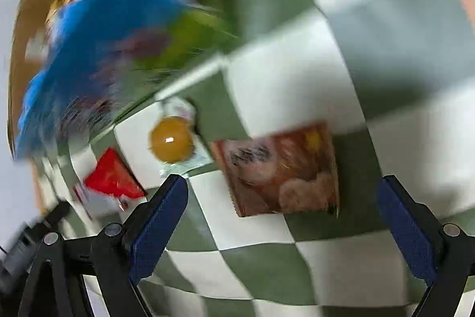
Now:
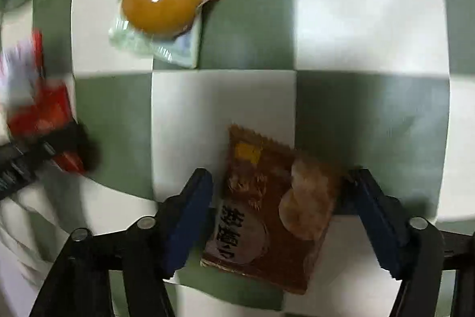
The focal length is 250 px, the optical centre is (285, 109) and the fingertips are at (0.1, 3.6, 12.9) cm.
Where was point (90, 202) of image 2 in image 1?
[181, 262]
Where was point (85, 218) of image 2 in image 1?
[180, 274]
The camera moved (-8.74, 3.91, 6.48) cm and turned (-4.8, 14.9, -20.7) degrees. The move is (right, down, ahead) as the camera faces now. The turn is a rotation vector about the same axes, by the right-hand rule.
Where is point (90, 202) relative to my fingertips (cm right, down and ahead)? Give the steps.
In image 1: (181, 262)
Lens distortion: significant, but it mostly cancels in the depth
Without the rotation = (181, 262) rotated by (4.8, -14.9, 20.7) degrees = (47, 196)
Parallax in x = 47 − 90 = -43 px
Pixels from centre = 47 − 285 = -238 px
Depth = (focal length × move right − pixels from centre × move ahead) / parallax = (250 × (-8.74) − (-238) × 6.48) / (-43) = (-2185 − (-1542.24)) / (-43) = -642.76 / (-43) = 14.9 cm
Right of the camera ≈ -16.4 cm
Down from the camera ≈ 7.8 cm
From the fingertips = (right, down, depth) − fingertips = (-16.4, 7.8, 14.9) − (0.1, 3.6, 12.9) = (-16.5, 4.2, 2.0) cm
Would the fingertips close on that exact spot? no
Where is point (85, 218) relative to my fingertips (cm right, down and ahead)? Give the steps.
In image 1: (180, 274)
Lens distortion: significant, but it mostly cancels in the depth
Without the rotation = (180, 274) rotated by (4.8, -14.9, 20.7) degrees = (41, 208)
Parallax in x = 41 − 85 = -44 px
Pixels from centre = 41 − 285 = -244 px
Depth = (focal length × move right − pixels from centre × move ahead) / parallax = (250 × (-8.74) − (-244) × 6.48) / (-44) = (-2185 − (-1581.12)) / (-44) = -603.88 / (-44) = 13.7 cm
Right of the camera ≈ -16.2 cm
Down from the camera ≈ 8.9 cm
From the fingertips = (right, down, depth) − fingertips = (-16.2, 8.9, 13.7) − (0.1, 3.6, 12.9) = (-16.3, 5.3, 0.8) cm
Would the fingertips close on that exact spot? no
